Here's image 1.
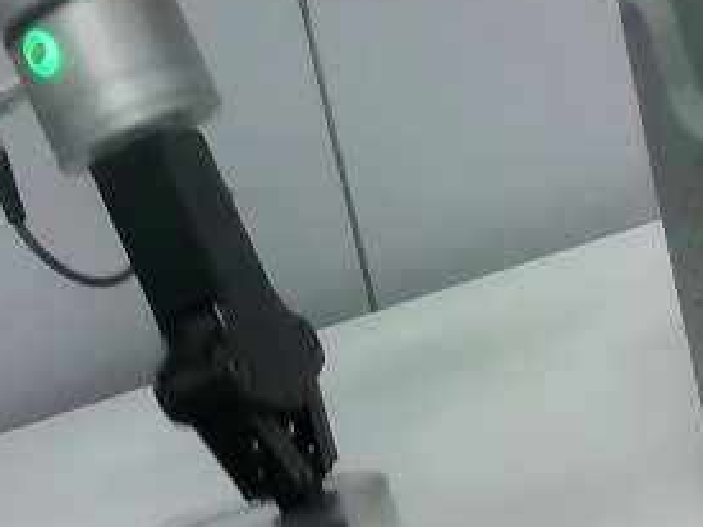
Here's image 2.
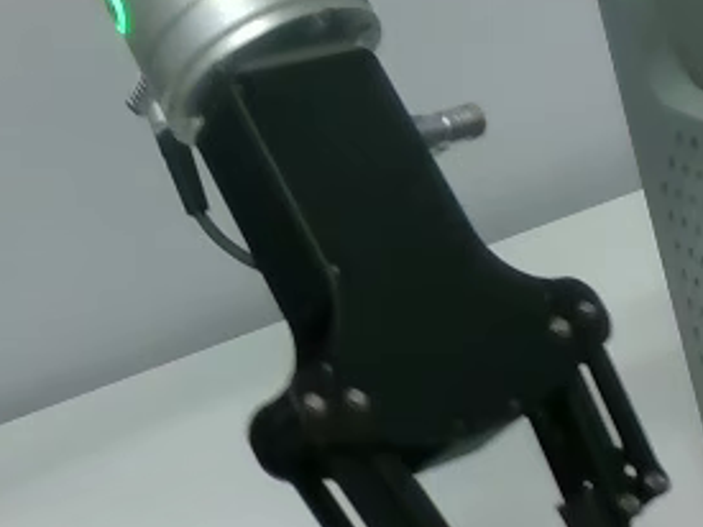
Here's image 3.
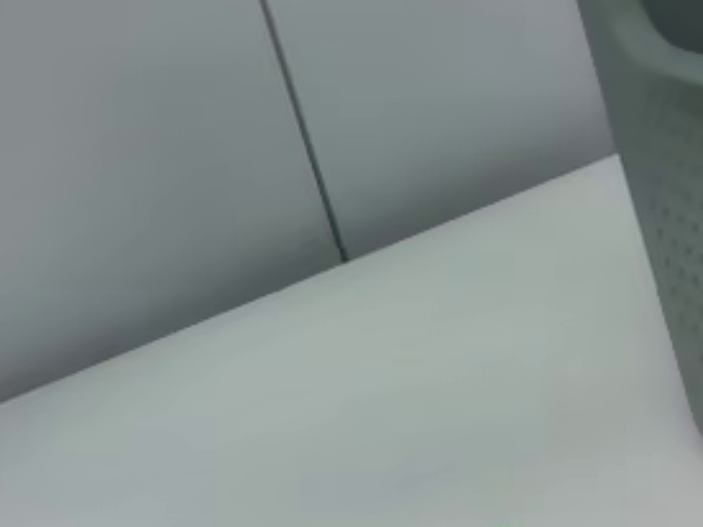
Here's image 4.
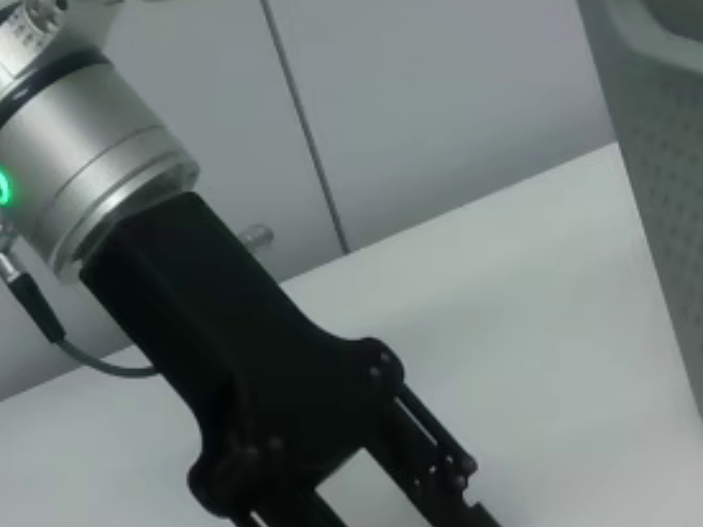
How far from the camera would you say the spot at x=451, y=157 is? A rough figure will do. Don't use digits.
eighty-nine centimetres
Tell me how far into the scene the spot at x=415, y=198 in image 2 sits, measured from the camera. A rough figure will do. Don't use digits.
thirty-eight centimetres
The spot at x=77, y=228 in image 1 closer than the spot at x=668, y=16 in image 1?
no
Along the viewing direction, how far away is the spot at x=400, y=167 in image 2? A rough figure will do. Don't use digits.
thirty-nine centimetres
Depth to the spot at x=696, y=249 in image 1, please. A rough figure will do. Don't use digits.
fifty centimetres
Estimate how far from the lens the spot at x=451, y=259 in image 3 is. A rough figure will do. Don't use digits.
eighty-one centimetres
